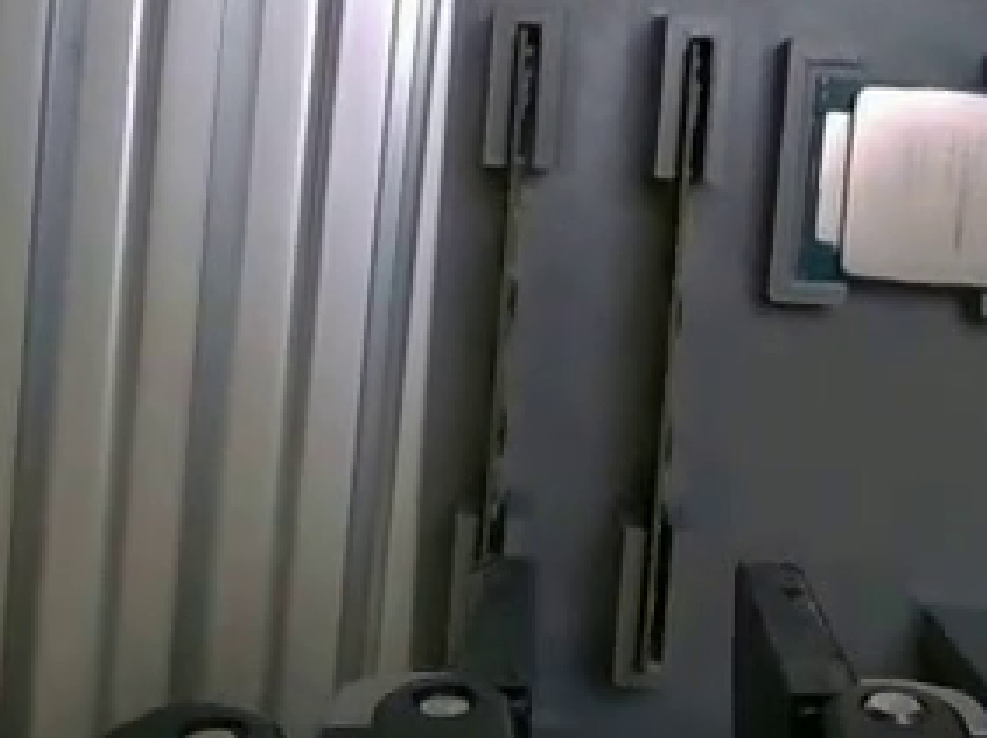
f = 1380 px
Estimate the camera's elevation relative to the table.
Roughly 31.9 centimetres.
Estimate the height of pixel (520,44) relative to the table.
Roughly 2.9 centimetres.
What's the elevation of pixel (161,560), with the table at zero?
Roughly 0.0 centimetres.
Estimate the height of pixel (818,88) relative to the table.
Roughly 1.8 centimetres.
